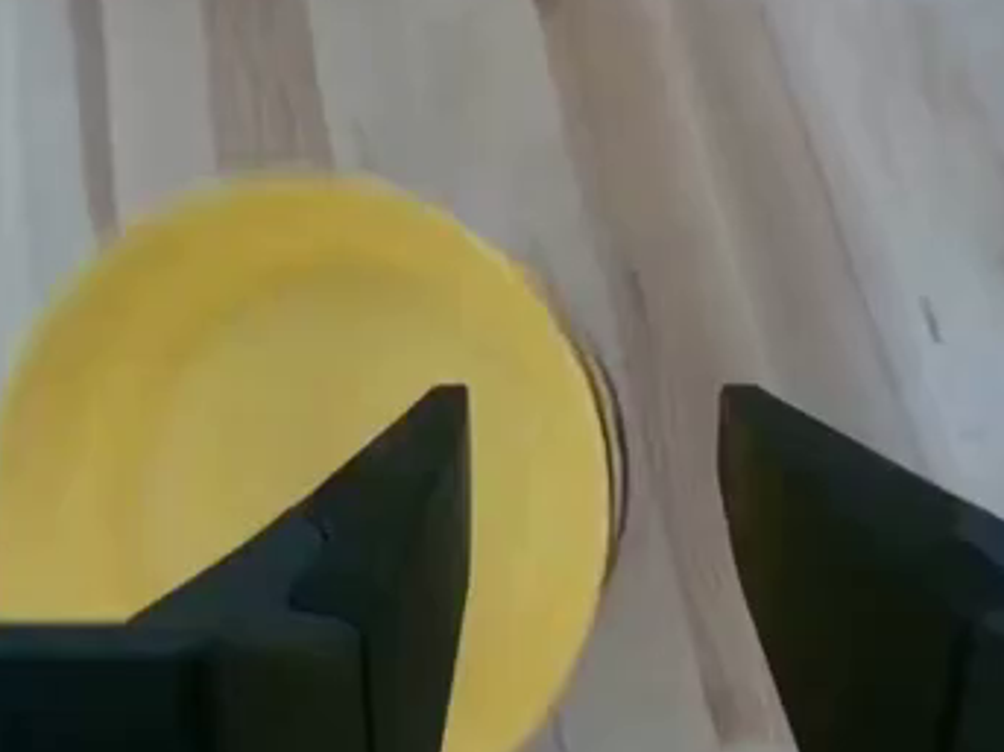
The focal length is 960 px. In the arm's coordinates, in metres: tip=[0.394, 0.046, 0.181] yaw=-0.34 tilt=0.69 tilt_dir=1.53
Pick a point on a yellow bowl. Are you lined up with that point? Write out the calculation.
Yellow bowl: pixel (302, 296)
Where the gripper would land if lowered vertically: (687, 496)
Error right in the picture: about -0.079 m
Error up in the picture: about 0.041 m
Picture right, in the arm's axes = (cos(yaw), sin(yaw)) = (cos(-0.34), sin(-0.34)) = (0.943, -0.333)
Picture up, in the arm's axes = (-sin(yaw), cos(yaw)) = (0.333, 0.943)
Move = error right * picture right + error up * picture up = -0.079 * (0.943, -0.333) + 0.041 * (0.333, 0.943) = (-0.061, 0.065) m
Target = tip + move = (0.394, 0.046) + (-0.061, 0.065) = (0.333, 0.111) m
Distance to move = sqrt((-0.061)^2 + 0.065^2) = 0.089 m
Lined up (within 0.02 m)? 0.089 >= 0.02, so no
